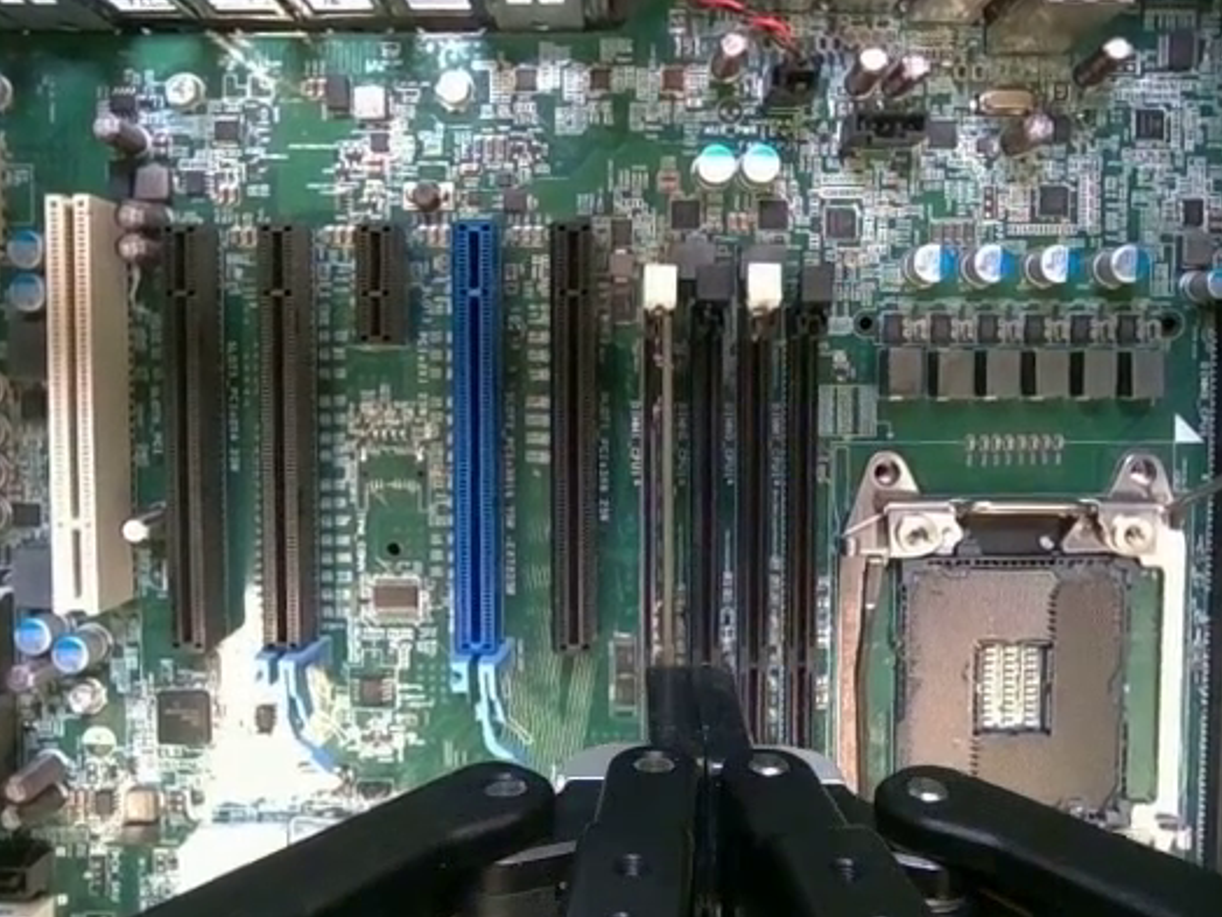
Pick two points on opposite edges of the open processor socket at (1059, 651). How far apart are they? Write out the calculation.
True size ≈ 7.7 cm
Edges: (838, 651), (1185, 651)
Size in the image = 1185 − 838 = 347 px
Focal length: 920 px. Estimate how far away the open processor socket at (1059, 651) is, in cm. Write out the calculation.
Depth = focal length × true size / size in the image = 920 × 7.7 / 347 = 20.4 cm
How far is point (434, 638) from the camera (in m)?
0.20
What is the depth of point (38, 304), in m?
0.19
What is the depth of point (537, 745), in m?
0.20
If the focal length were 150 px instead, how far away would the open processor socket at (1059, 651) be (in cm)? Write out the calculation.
Depth = focal length × true size / size in the image = 150 × 7.7 / 347 = 3.3 cm
